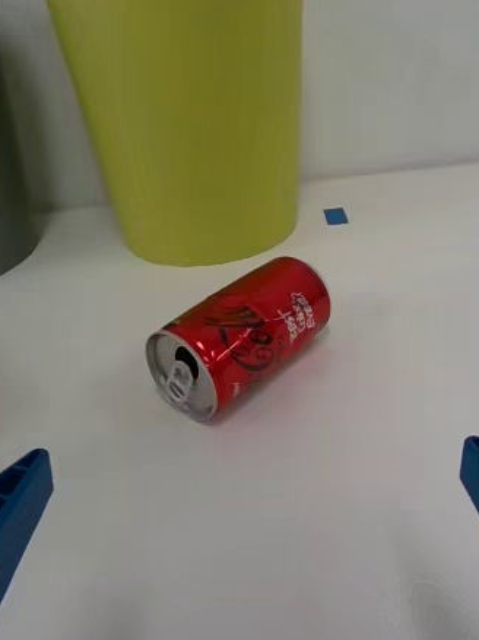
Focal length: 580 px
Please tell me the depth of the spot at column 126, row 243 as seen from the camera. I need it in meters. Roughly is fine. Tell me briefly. The camera is 0.51 m from the spot at column 126, row 243.
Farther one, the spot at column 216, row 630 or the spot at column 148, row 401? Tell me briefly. It's the spot at column 148, row 401.
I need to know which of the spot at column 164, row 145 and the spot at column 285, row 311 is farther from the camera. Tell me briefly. The spot at column 164, row 145 lies farther out.
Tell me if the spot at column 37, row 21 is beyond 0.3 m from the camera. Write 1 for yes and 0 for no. 1
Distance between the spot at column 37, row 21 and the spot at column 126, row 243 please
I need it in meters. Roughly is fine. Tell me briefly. Around 0.22 m, point to point.
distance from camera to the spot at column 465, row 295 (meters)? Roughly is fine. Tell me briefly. Close to 0.39 m.
